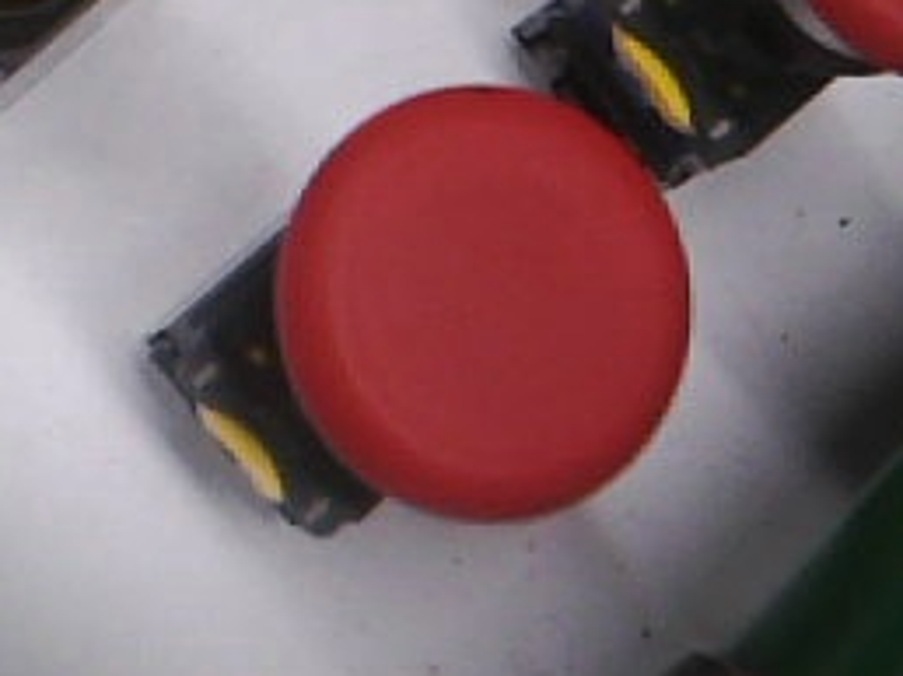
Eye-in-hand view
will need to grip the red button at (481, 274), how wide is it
About 3.8 centimetres, judging by the image.
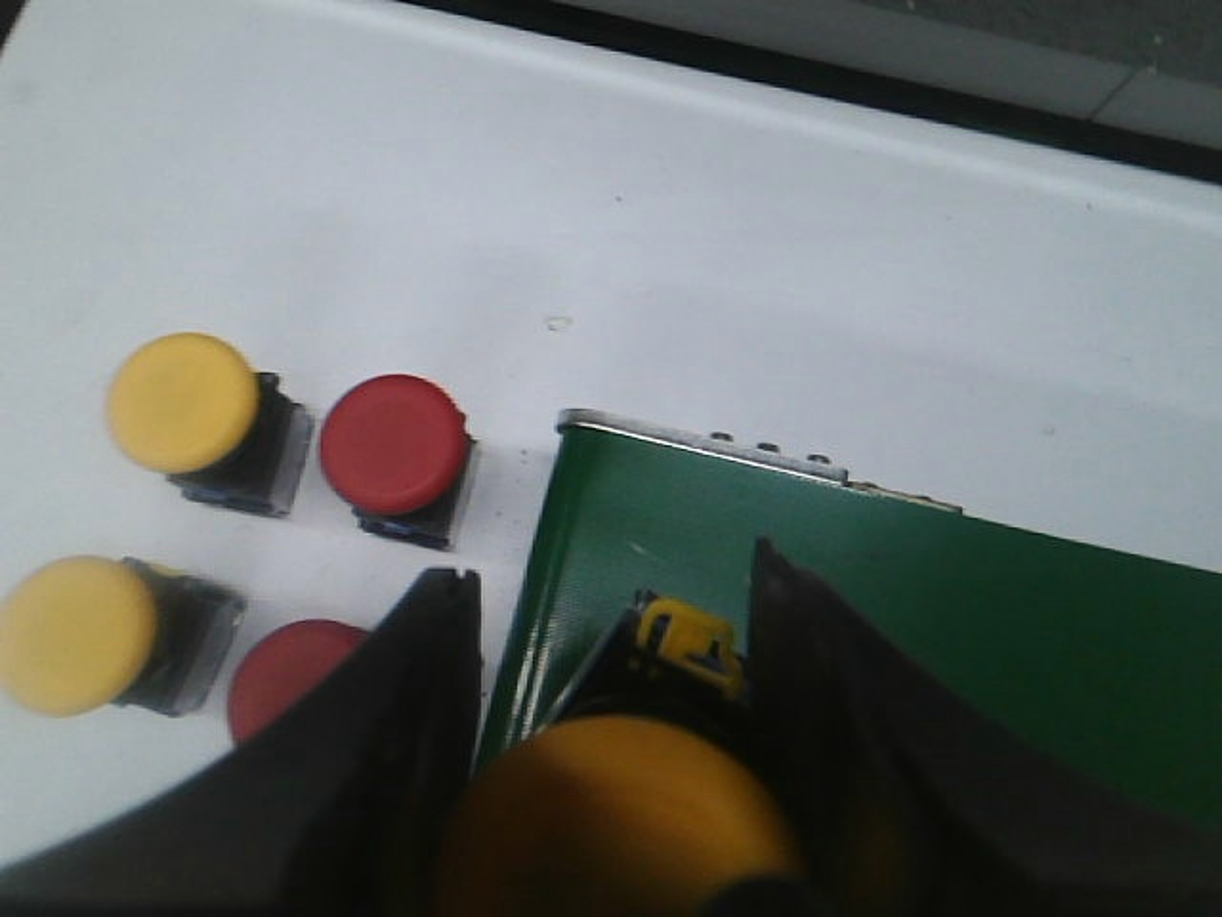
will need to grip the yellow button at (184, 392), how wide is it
About 3.8 centimetres, judging by the image.
